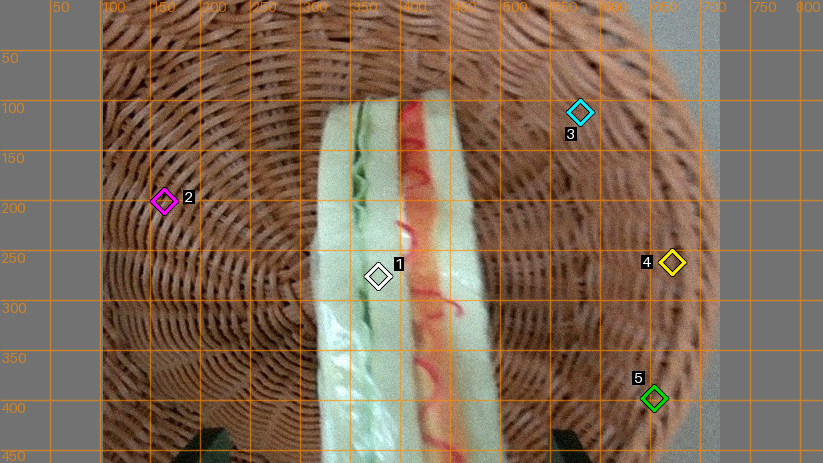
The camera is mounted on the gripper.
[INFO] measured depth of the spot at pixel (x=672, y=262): 0.19 meters
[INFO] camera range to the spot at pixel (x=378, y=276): 0.16 meters
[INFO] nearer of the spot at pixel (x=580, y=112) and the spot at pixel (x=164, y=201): the spot at pixel (x=580, y=112)
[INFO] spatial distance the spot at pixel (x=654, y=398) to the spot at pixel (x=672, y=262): 0.06 meters
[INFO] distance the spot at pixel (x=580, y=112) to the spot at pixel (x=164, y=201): 0.17 meters
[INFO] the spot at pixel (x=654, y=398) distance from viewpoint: 0.20 meters
